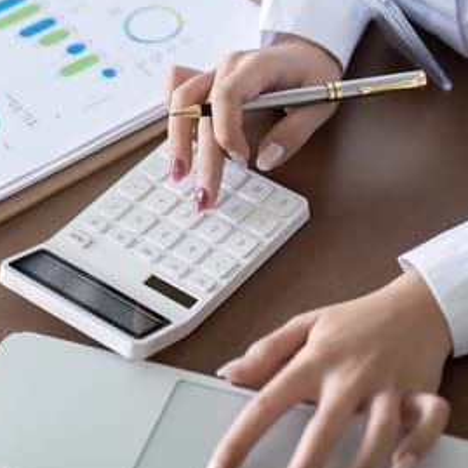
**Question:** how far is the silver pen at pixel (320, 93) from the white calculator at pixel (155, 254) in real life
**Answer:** My estimate is 151 millimetres.

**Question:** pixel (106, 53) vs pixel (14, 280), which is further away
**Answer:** The farther one is pixel (106, 53).

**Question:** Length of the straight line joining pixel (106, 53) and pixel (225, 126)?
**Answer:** Roughly 134 millimetres.

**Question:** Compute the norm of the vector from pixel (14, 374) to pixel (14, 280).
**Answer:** Best guess: 61 millimetres.

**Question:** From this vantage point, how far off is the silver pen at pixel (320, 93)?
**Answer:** 1008 millimetres.

